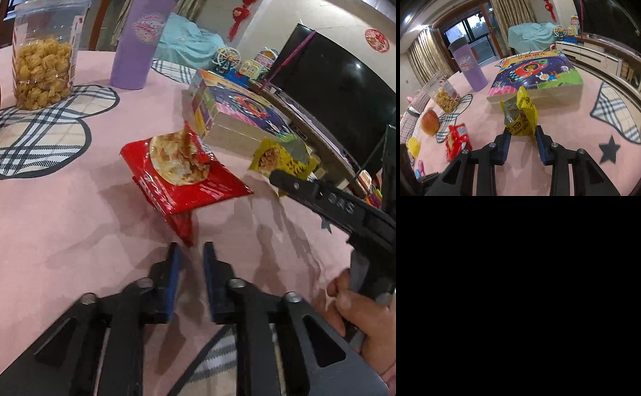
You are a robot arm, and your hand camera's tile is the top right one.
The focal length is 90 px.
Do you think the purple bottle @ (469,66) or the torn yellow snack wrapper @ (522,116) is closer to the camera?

The torn yellow snack wrapper.

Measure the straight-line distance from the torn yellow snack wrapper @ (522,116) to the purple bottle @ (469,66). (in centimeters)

About 25.1 centimeters.

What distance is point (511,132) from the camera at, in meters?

About 0.104 meters.

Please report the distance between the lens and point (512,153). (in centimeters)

About 12.2 centimeters.

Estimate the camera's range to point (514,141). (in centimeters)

About 13.6 centimeters.

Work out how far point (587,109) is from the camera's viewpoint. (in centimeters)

About 13.1 centimeters.

